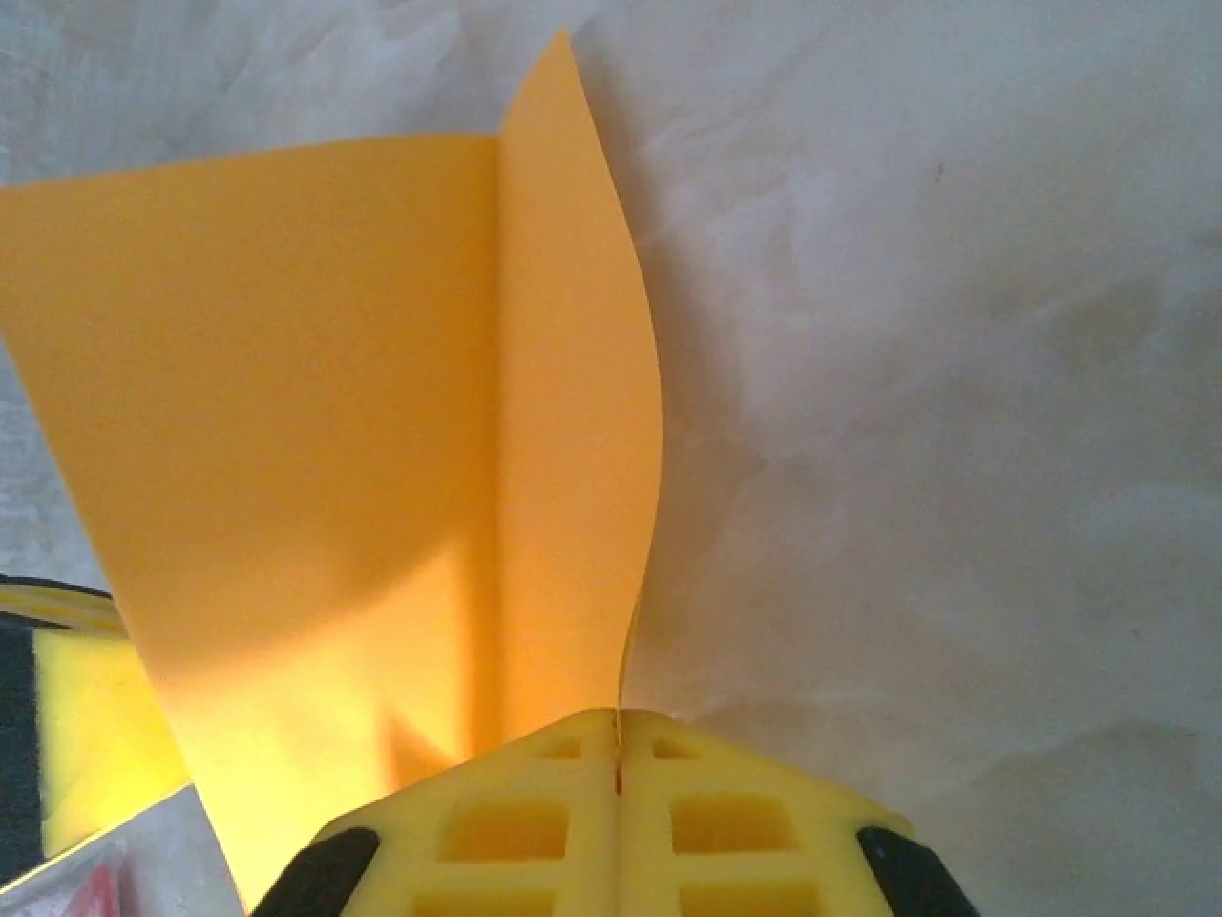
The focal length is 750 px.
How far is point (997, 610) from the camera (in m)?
0.076
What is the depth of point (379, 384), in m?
0.113
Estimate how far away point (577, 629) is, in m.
0.111
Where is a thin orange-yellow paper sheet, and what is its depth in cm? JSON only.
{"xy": [340, 381], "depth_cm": 11.1}
